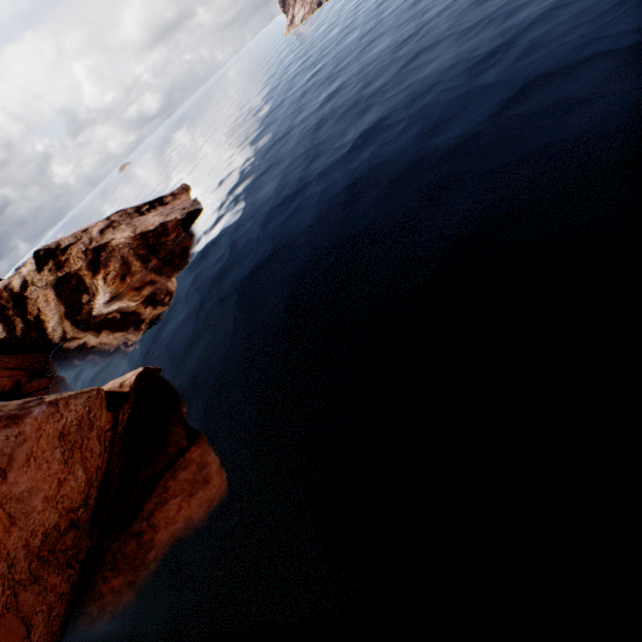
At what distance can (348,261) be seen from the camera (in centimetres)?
1962

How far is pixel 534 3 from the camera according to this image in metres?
26.0

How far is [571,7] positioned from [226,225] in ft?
109

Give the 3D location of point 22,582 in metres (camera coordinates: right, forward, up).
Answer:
(-13.10, 14.09, -11.47)

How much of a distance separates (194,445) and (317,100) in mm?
48087

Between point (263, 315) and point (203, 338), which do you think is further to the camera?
point (203, 338)

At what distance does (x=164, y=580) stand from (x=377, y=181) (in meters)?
25.7

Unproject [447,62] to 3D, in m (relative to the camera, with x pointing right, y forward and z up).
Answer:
(11.29, 28.56, 22.98)

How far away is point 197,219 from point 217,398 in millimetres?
33601

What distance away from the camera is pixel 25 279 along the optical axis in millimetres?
43188

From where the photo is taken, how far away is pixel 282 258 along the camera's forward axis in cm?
2453

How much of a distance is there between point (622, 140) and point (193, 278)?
105 ft

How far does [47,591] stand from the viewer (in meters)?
14.8

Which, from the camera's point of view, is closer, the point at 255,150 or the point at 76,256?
the point at 76,256

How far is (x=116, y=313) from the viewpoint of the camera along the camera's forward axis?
3975cm

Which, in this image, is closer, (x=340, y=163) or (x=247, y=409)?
(x=247, y=409)

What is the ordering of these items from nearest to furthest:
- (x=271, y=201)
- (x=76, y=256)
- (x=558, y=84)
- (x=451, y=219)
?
1. (x=451, y=219)
2. (x=558, y=84)
3. (x=271, y=201)
4. (x=76, y=256)

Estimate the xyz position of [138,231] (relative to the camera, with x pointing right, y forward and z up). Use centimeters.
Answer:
(-2432, 4288, 1199)

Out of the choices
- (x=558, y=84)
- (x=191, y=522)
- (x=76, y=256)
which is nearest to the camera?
(x=191, y=522)

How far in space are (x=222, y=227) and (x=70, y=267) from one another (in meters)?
23.6

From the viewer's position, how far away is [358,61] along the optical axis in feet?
151

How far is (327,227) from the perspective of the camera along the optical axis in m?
23.4

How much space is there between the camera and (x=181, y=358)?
951 inches
